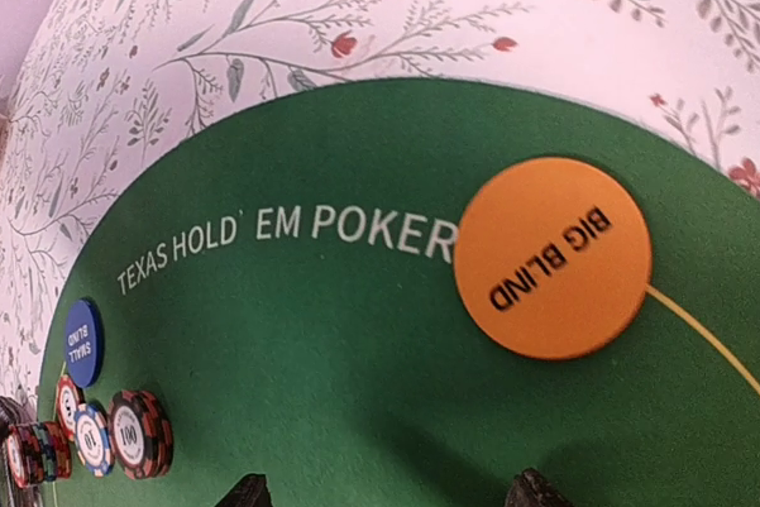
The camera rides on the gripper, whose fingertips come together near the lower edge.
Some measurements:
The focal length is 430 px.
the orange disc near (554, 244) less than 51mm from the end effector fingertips no
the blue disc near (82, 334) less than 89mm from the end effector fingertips no
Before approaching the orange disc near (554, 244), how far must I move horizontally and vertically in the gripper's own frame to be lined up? 39mm right and 52mm up
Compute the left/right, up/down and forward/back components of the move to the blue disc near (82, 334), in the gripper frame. 161mm left, 22mm down and 97mm forward
